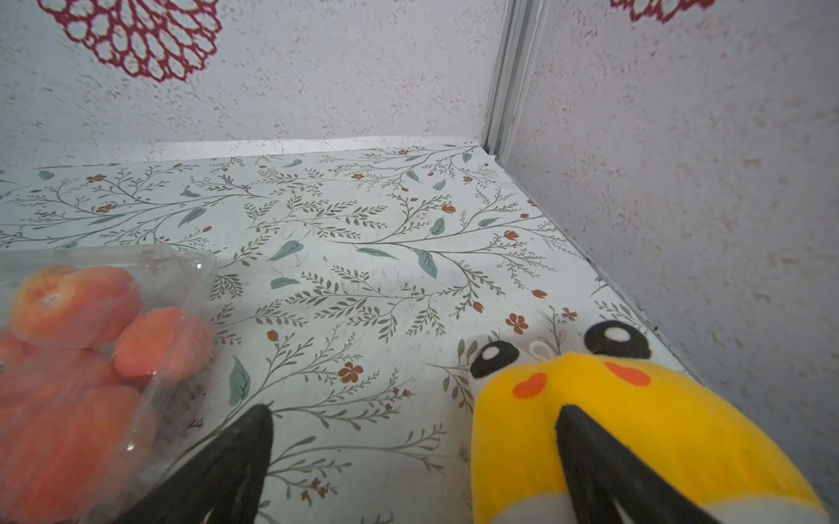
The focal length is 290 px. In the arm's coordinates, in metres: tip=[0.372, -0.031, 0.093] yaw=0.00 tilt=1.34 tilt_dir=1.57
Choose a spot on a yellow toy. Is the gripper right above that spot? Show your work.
Yellow toy: at (712, 472)
Where the gripper would land: (413, 500)
Gap right in the image ≈ 0.081 m
Gap up in the image ≈ -0.014 m (as if seen from straight overhead; perspective puts the point's pixel above the landing spot)
Image right, in the arm's axes = (cos(yaw), sin(yaw)) = (cos(0.00), sin(0.00)) = (1.000, 0.000)
Image up, in the arm's axes = (-sin(yaw), cos(yaw)) = (0.000, 1.000)
Move = gap right × image right + gap up × image up = 0.081 × (1.000, 0.000) + (-0.014) × (0.000, 1.000) = (0.081, -0.014) m
New position = tip + move = (0.372, -0.031) + (0.081, -0.014) = (0.453, -0.045) m
Length of the move = √(0.081² + (-0.014)²) = 0.082 m
Lined up (within 0.02 m)? 0.082 ≥ 0.02, so no
